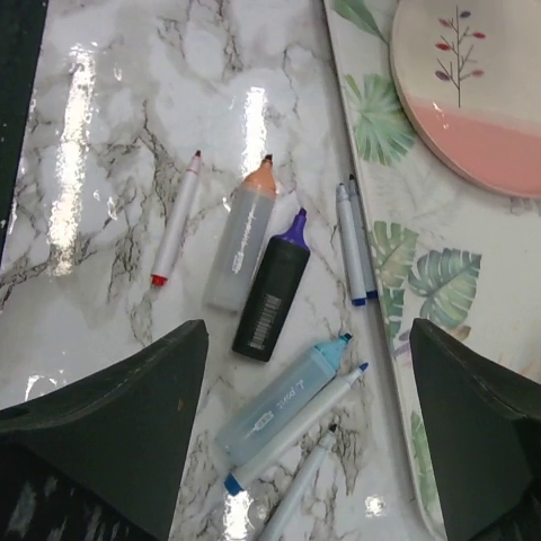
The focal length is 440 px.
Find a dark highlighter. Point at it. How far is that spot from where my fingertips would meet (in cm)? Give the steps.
Where the fingertips would meet: pixel (307, 331), depth ~ 14.9 cm
Dark highlighter: pixel (278, 276), depth ~ 26.9 cm
Ahead = object depth - fingertip depth = 26.9 - 14.9 = 12.0 cm
Right of the fingertips ~ -2.2 cm
Down from the fingertips ~ -1.7 cm
Distance = sqrt(ahead**2 + right**2 + down**2) = sqrt(12.0**2 + (-2.2)**2 + (-1.7)**2) = 12.3 cm
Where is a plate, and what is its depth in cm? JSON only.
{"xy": [500, 83], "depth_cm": 35.5}
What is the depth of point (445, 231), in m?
0.324
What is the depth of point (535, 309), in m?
0.341
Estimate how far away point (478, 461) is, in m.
0.086
